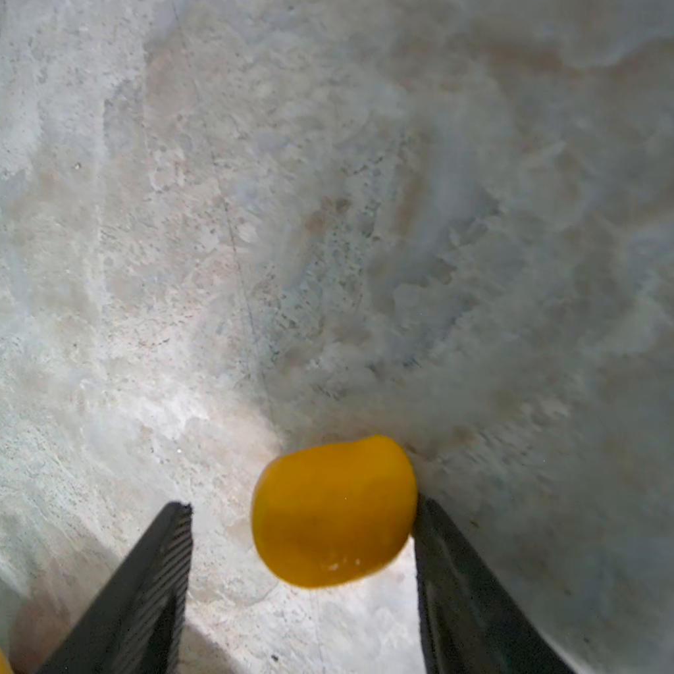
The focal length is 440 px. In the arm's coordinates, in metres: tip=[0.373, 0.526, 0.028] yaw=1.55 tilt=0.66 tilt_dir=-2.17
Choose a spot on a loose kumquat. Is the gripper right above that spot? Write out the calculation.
Loose kumquat: pixel (331, 513)
Where the gripper would land: (292, 527)
Gap right in the image ≈ 0.010 m
Gap up in the image ≈ 0.007 m
Image right, in the arm's axes = (cos(yaw), sin(yaw)) = (cos(1.55), sin(1.55)) = (0.021, 1.000)
Image up, in the arm's axes = (-sin(yaw), cos(yaw)) = (-1.000, 0.021)
Move = gap right × image right + gap up × image up = 0.010 × (0.021, 1.000) + 0.007 × (-1.000, 0.021) = (-0.007, 0.010) m
New position = tip + move = (0.373, 0.526) + (-0.007, 0.010) = (0.366, 0.536) m
Length of the move = √((-0.007)² + 0.010²) = 0.012 m
Lined up (within 0.02 m)? 0.012 < 0.02, so yes
